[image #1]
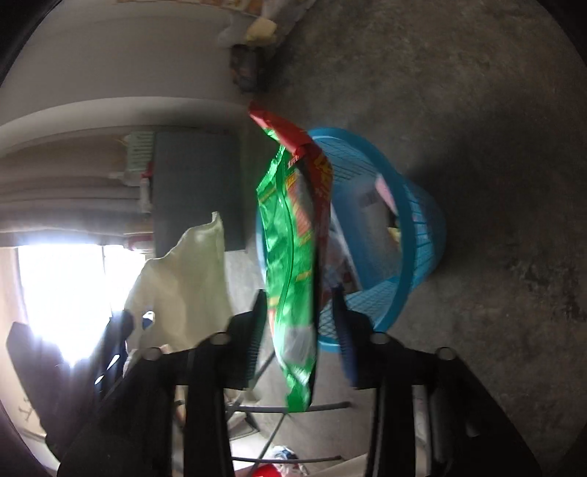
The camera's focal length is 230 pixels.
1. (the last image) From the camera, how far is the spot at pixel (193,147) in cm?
85.6
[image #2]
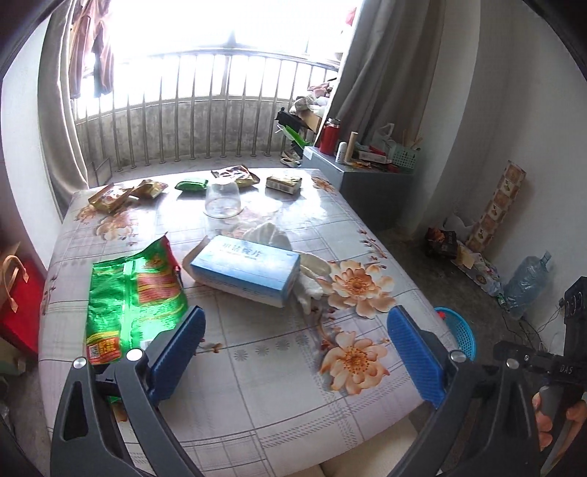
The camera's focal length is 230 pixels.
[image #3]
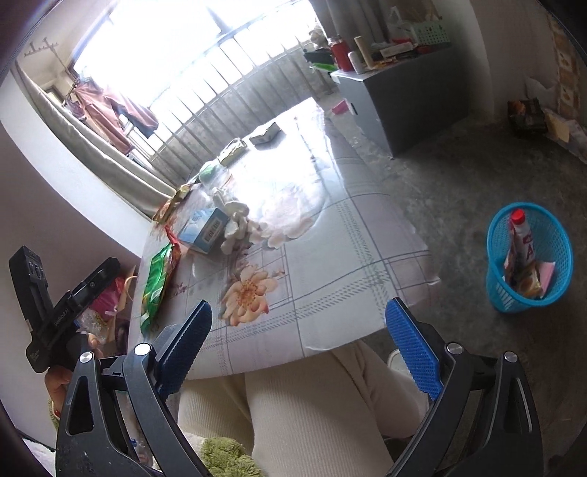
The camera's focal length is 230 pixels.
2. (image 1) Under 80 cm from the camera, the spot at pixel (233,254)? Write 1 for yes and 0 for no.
0
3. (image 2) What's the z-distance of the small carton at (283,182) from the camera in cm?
50.1
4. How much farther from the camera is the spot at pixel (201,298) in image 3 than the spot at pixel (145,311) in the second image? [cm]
8.7
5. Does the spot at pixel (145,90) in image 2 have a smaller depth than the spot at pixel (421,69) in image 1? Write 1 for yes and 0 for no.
0
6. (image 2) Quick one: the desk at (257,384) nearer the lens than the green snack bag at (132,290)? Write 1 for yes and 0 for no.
1
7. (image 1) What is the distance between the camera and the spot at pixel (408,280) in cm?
16.6
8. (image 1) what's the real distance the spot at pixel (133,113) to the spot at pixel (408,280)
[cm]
116.5
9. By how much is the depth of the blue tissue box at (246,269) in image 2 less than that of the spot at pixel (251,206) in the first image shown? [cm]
63.5
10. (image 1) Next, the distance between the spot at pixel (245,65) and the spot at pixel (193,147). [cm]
42.9
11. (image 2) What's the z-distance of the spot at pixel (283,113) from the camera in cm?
143.7
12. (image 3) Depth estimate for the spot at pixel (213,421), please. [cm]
22.2
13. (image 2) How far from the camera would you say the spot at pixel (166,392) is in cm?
5.8
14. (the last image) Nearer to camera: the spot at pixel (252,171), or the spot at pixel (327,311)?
spot at pixel (327,311)
